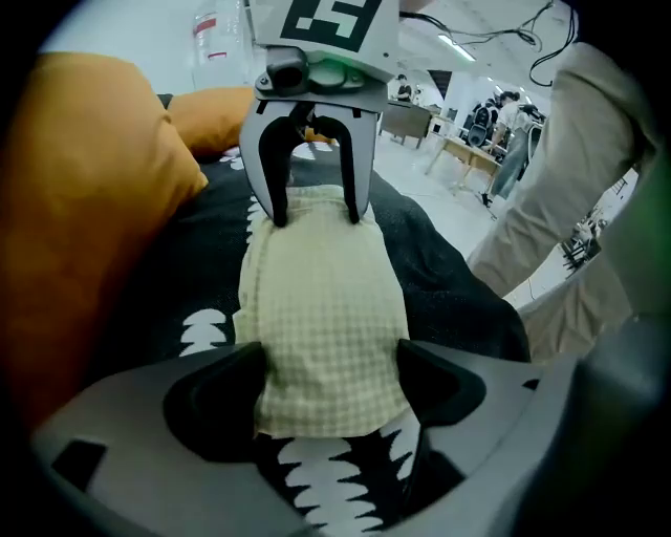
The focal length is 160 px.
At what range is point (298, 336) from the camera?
105mm

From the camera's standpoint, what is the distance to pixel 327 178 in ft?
0.97

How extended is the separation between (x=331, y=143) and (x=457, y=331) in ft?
2.15

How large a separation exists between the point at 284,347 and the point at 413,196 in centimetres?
148.4

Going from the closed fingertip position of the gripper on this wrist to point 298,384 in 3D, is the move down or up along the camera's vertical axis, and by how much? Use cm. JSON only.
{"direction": "down", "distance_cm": 2.8}

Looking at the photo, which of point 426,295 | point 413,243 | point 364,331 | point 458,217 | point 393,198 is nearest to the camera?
point 364,331

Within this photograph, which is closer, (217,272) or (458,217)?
(217,272)

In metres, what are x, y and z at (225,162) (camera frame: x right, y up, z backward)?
(-0.321, 0.312, -0.368)

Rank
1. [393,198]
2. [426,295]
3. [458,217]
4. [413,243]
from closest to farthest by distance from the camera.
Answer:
1. [426,295]
2. [413,243]
3. [393,198]
4. [458,217]

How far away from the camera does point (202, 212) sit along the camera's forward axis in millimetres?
220

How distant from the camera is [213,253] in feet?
0.57

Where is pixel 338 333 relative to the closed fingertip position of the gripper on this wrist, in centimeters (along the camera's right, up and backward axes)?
(-0.5, 0.7, 0.5)

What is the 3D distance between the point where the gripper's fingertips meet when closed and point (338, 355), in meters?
0.01

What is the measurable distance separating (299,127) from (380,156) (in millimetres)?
2265

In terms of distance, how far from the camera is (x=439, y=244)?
0.22 meters

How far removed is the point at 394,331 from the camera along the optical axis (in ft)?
0.36

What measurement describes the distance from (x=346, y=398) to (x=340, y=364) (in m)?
0.03

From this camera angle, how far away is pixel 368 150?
12.4cm

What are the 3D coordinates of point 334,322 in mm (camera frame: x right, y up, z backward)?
(1, -39, -108)

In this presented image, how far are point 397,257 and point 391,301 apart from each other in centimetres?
9.0

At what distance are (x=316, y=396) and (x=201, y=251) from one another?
0.702ft

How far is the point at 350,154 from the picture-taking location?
0.415 ft

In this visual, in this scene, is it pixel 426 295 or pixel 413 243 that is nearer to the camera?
pixel 426 295

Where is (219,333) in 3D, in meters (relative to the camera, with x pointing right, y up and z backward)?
(-0.106, -0.062, -0.123)

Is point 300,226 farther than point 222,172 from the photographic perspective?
No

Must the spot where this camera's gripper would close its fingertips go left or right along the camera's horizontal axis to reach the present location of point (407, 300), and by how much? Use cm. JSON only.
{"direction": "right", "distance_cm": 6.8}

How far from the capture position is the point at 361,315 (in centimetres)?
11.1
